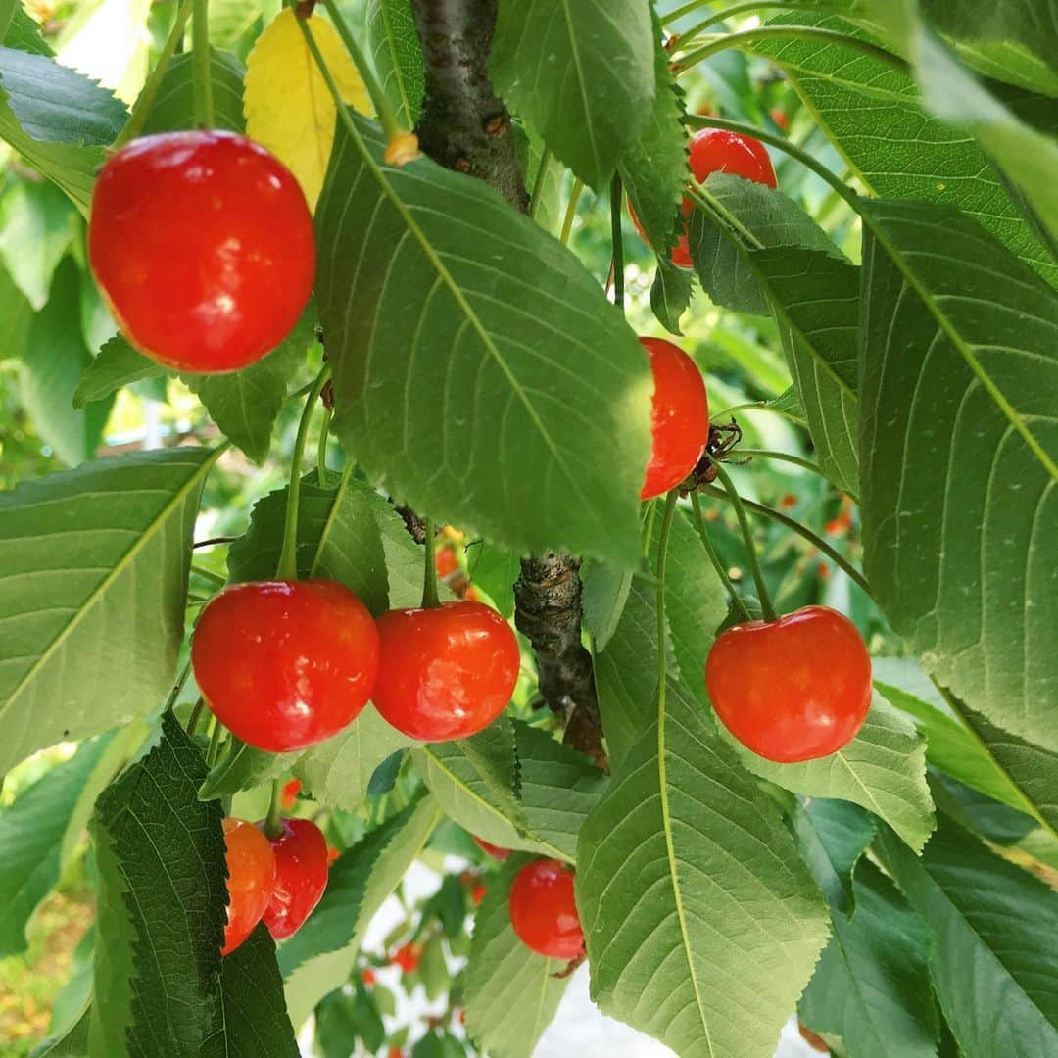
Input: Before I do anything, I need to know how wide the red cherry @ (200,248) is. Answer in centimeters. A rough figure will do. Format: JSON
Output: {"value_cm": 2}
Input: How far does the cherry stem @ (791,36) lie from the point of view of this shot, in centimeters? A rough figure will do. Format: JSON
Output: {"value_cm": 22}
